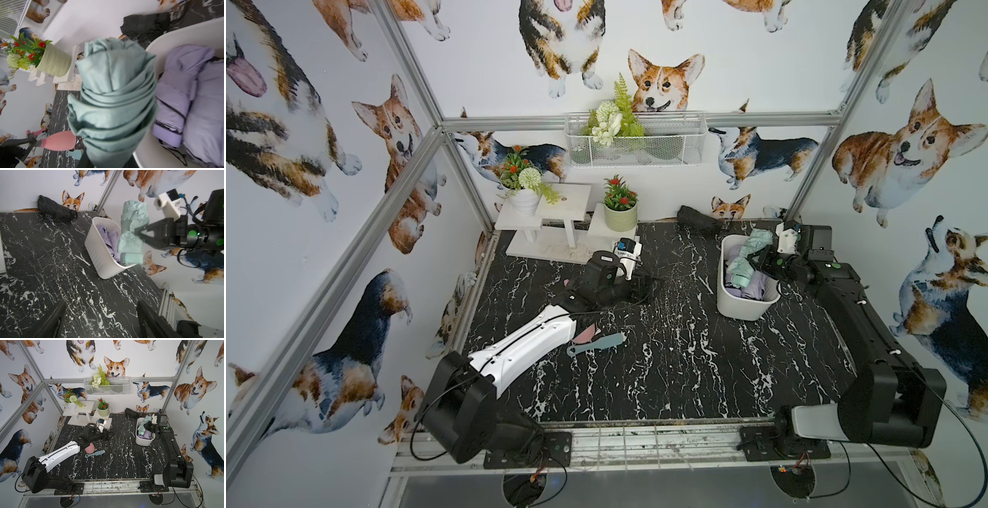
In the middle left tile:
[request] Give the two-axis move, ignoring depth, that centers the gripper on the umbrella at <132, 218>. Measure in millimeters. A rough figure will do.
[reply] right: 83 millimeters and up: 51 millimeters
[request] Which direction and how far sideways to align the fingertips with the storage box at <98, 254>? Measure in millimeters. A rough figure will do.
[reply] left: 13 millimeters
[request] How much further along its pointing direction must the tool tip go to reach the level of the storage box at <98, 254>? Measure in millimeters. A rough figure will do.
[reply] 269 millimeters
